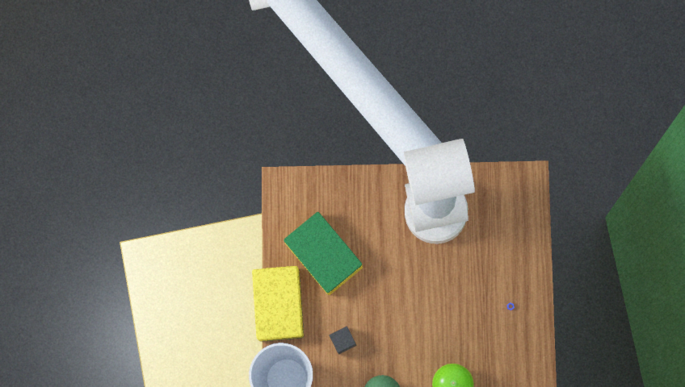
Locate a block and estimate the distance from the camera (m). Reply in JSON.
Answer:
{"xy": [342, 340], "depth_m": 2.281}

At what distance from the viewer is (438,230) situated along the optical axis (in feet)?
7.535

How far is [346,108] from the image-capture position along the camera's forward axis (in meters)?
3.276

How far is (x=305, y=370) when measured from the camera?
228.0cm

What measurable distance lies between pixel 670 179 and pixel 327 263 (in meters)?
0.565

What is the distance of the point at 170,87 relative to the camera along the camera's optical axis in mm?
3304

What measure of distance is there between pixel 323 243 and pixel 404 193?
0.485 feet

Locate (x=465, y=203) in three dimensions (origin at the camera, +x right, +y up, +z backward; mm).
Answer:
(174, -14, -2207)

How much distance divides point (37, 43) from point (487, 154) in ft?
3.243

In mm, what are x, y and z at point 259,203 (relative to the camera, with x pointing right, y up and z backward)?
(-173, -21, -3250)

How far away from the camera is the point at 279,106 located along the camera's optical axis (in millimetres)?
3285

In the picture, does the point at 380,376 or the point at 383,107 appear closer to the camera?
the point at 383,107

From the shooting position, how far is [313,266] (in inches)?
90.46

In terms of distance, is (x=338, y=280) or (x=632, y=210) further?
(x=632, y=210)

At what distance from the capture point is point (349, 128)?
326.8cm

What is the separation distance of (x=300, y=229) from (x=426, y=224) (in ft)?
0.665

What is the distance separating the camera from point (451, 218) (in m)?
2.219

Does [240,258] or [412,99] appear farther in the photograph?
[412,99]
